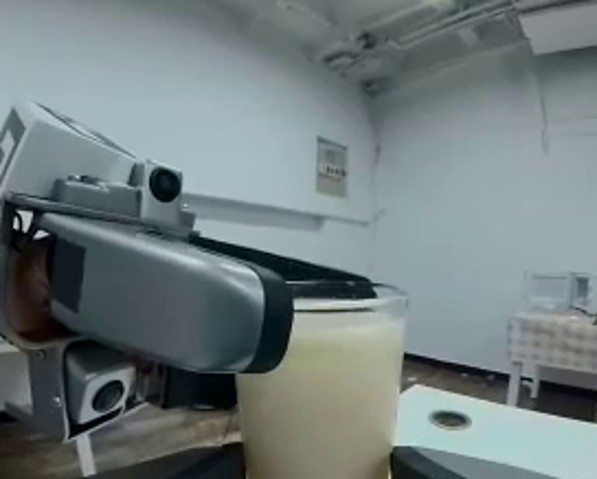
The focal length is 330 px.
- Camera distance of point (549,240)? Give it in feet. Just the number.
= 7.3
- Which would the camera see as farther away: point (534,183) or point (383,58)?
= point (383,58)
- point (288,249) or point (231,179) nearer to camera
= point (231,179)
- Which one is more distant from the lens: point (503,80) or point (556,49)?
= point (503,80)
- How far is point (231,179) located from point (549,240)? Give it in feet. Just the number.
= 8.2
